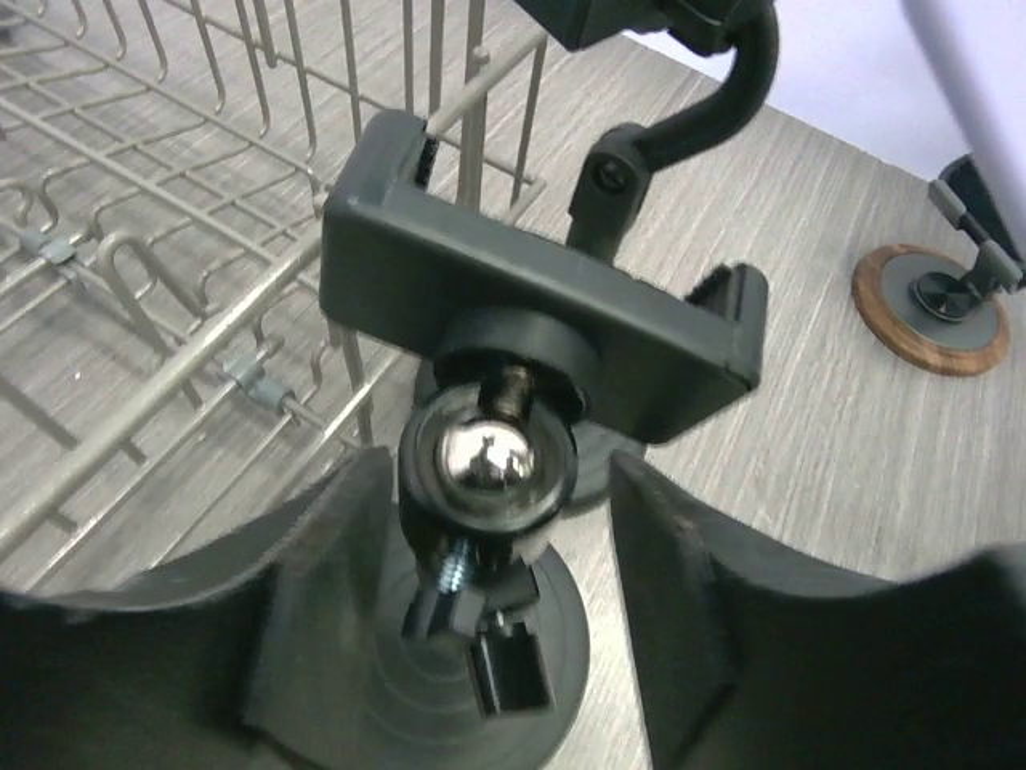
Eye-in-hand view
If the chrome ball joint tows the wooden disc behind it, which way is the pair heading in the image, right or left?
left
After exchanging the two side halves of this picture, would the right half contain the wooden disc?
no
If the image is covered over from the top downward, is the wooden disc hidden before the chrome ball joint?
yes
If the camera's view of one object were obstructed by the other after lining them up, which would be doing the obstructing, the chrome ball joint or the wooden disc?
the chrome ball joint
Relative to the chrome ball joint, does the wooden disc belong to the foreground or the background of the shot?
the background
